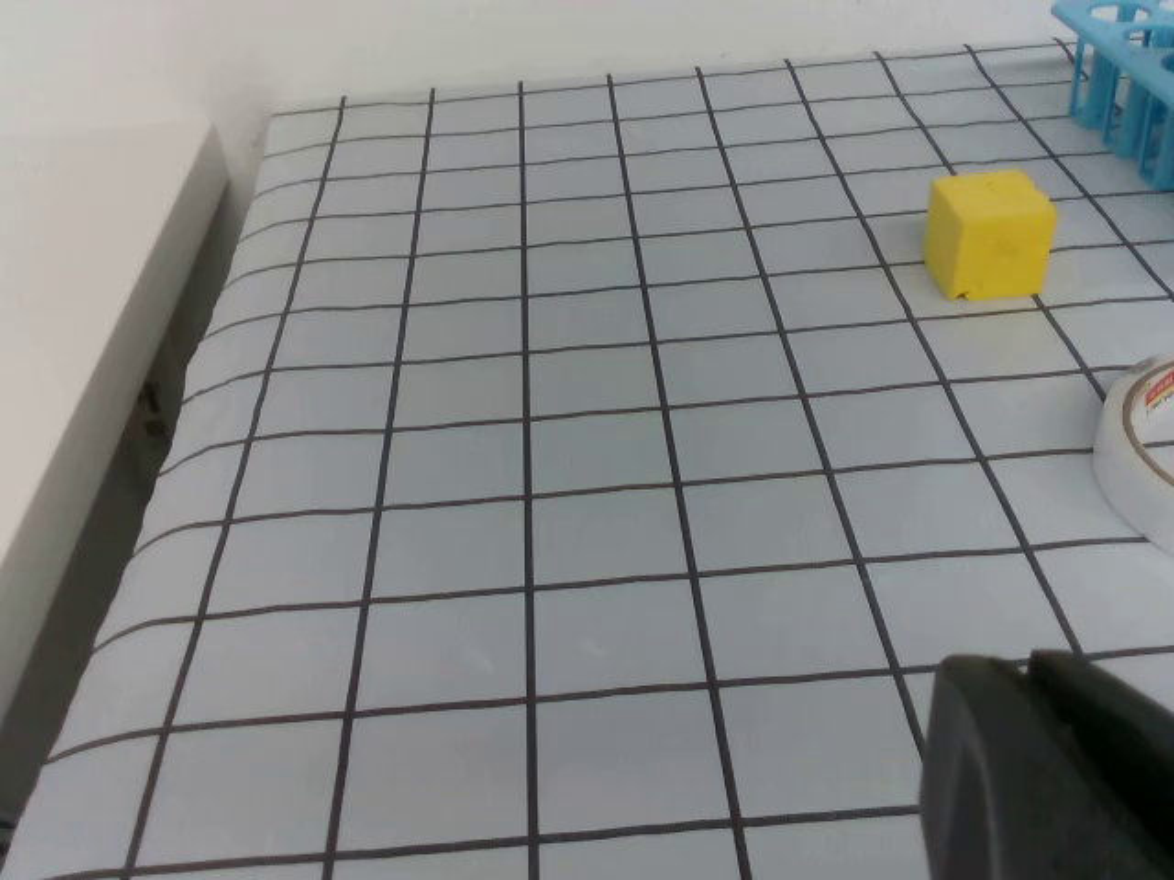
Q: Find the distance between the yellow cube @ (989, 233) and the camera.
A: about 444 mm
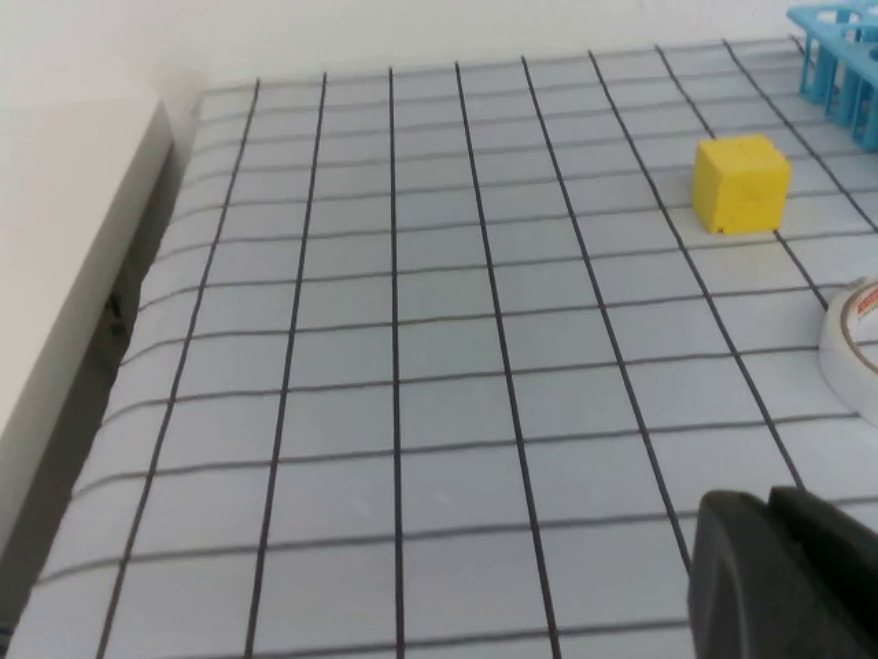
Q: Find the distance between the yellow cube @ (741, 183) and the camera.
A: about 444 mm
